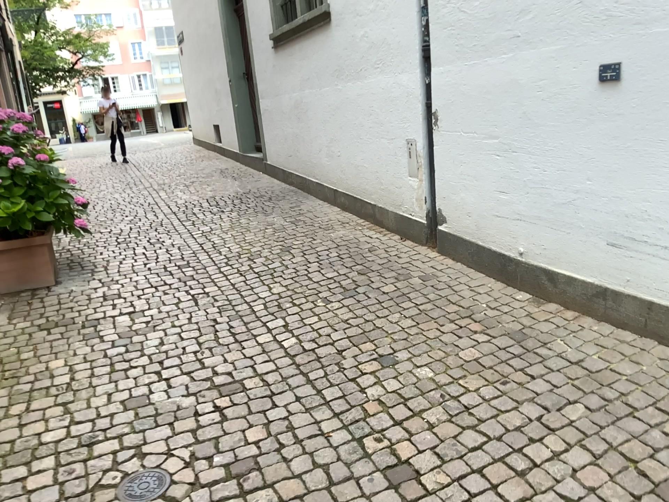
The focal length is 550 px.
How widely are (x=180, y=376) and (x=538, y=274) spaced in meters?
2.03

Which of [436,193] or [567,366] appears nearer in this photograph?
[567,366]

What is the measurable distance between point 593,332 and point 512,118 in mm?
1237

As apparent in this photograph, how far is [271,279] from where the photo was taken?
3992 millimetres

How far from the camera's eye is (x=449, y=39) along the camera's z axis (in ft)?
11.5

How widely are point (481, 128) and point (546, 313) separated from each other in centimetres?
118

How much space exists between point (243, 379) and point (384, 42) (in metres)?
2.89

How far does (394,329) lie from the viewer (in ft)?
9.96

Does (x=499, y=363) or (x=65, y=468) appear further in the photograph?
(x=499, y=363)

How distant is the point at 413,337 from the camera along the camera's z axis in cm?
293

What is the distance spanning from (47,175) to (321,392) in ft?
9.47

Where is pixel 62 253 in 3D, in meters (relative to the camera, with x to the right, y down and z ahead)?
(-2.38, 0.02, 4.95)

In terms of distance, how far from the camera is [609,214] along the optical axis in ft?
8.70

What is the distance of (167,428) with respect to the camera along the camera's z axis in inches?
92.5

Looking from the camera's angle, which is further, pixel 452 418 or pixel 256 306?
pixel 256 306

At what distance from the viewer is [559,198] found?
2.91 m

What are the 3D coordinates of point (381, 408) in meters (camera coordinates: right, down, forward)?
(0.23, 0.67, 2.37)

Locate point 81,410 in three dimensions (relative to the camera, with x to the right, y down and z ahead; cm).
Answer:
(-113, 72, 252)

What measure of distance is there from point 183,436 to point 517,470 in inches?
51.7

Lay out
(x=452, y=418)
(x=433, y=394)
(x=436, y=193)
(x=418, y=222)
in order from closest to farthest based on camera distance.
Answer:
1. (x=452, y=418)
2. (x=433, y=394)
3. (x=436, y=193)
4. (x=418, y=222)

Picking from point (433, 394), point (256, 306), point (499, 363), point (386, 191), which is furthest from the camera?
point (386, 191)

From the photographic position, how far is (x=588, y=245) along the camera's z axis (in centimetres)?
281

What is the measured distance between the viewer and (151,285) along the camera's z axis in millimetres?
4078
